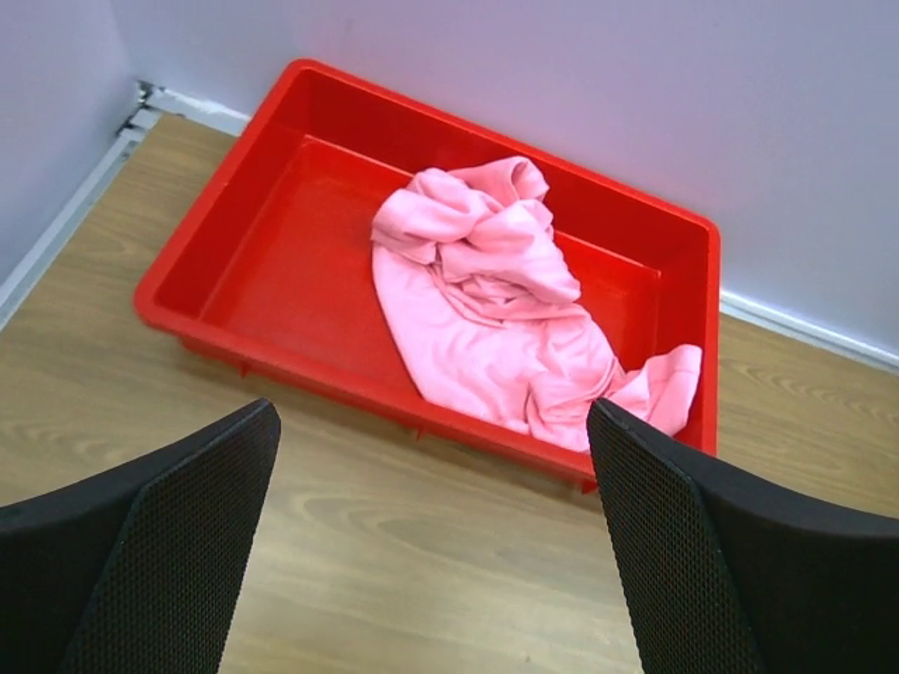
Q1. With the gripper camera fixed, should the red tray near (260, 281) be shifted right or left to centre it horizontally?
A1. right

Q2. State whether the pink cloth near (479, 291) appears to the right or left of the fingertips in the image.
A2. right

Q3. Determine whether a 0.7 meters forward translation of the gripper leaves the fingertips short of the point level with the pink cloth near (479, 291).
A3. No

